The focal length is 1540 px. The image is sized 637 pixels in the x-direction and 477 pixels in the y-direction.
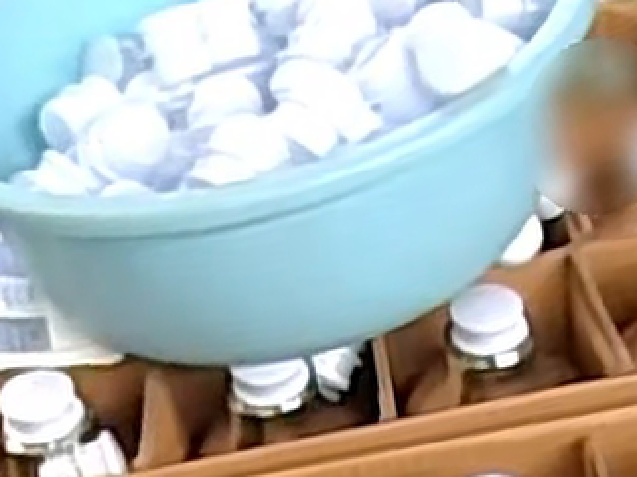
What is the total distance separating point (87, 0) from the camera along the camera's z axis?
94.2 cm

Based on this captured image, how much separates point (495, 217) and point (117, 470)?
0.231 metres

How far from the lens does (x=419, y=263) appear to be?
0.774 m

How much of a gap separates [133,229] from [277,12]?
225 mm

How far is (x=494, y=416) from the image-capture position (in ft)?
2.538

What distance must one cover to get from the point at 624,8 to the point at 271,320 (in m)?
0.396

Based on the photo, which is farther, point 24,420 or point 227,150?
point 24,420

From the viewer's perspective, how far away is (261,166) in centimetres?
70.9

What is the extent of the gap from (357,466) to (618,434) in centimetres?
12.9

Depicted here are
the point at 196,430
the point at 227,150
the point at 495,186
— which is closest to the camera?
the point at 227,150

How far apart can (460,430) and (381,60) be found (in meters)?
0.188

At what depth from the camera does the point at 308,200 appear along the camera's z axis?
71.8 centimetres

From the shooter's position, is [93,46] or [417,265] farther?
[93,46]

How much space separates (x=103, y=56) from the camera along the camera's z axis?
94.2 centimetres

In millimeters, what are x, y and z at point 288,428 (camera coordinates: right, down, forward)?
(-15, 100, 815)

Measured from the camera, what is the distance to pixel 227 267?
756 millimetres

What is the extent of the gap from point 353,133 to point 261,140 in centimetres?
4.7

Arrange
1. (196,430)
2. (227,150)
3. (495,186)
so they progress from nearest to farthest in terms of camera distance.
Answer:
(227,150) < (495,186) < (196,430)

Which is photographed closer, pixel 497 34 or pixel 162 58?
pixel 497 34

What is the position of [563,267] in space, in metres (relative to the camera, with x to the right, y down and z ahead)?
(0.138, 0.016, 0.868)

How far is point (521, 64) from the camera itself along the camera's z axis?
2.357ft

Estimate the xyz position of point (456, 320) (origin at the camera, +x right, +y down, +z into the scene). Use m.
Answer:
(0.072, 0.043, 0.808)

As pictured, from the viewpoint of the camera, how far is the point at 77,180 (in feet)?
2.624
